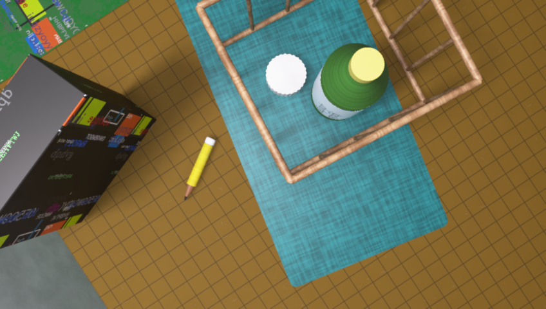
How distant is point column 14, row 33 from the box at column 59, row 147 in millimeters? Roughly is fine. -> about 1174 millimetres
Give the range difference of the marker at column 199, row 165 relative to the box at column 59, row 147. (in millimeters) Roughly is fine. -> about 180 millimetres
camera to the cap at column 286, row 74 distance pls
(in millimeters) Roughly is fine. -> about 534 millimetres
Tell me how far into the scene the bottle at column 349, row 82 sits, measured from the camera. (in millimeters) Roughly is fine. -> about 402 millimetres
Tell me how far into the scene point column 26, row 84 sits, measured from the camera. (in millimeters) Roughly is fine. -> about 342 millimetres
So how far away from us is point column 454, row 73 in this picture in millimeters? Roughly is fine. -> about 556 millimetres
